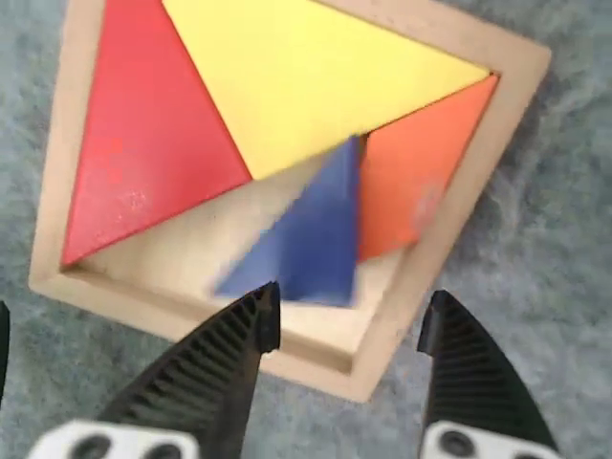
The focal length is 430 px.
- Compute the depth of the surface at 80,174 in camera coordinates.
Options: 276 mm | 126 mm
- 126 mm
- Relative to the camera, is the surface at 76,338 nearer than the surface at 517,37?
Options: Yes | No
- No
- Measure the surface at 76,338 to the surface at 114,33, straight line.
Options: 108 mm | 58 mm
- 108 mm
